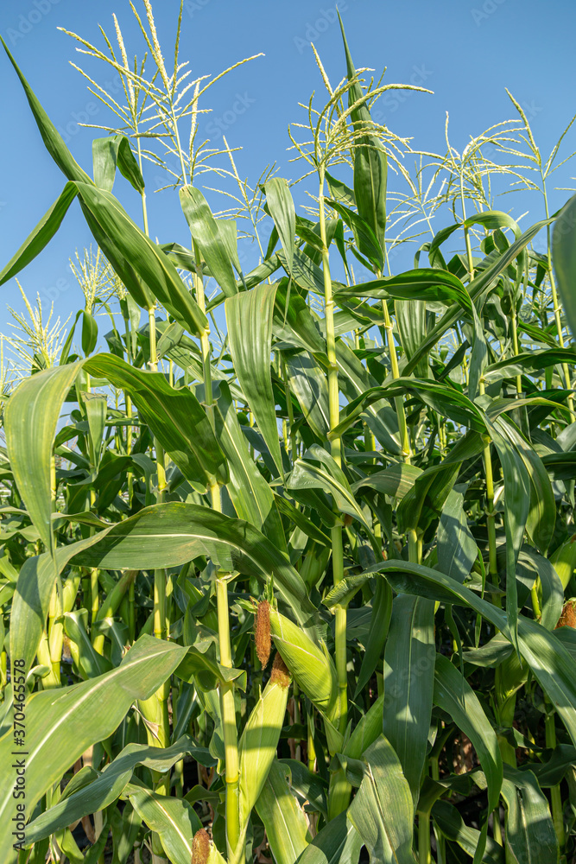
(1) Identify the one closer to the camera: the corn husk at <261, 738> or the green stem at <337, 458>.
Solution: the corn husk
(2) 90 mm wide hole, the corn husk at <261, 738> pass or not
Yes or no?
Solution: yes
